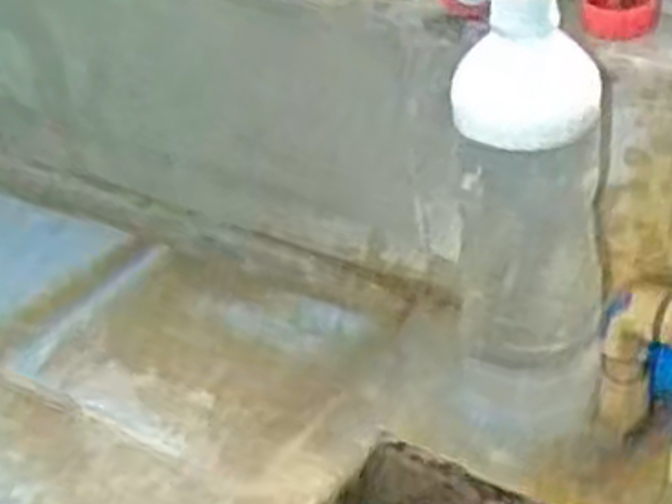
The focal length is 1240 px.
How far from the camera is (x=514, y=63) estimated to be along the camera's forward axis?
1.942 feet

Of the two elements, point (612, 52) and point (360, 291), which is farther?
point (360, 291)

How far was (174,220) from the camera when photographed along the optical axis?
0.929 meters

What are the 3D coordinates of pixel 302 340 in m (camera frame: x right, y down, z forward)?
(-0.020, 0.056, 0.812)

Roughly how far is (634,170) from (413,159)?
161 millimetres

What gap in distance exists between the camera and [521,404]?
0.729m

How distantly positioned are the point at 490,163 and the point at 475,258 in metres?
0.073

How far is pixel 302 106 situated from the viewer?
2.658 feet

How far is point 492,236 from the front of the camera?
2.097 feet

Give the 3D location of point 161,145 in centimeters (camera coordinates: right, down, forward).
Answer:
(-12.2, -7.7, 91.4)

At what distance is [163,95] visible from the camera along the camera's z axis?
0.879m

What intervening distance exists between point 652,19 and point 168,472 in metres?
0.379

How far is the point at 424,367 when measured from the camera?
2.538ft

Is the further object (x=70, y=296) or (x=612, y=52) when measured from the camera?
(x=70, y=296)

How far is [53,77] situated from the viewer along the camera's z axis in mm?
967

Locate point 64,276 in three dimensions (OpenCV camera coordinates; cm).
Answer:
(-18.3, 1.6, 89.3)

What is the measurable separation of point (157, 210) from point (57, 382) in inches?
6.81

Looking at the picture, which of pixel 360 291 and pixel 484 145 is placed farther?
pixel 360 291

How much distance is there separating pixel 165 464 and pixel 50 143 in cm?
38.9

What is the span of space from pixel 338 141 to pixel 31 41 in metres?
0.277

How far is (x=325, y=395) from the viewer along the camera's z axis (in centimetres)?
77.2
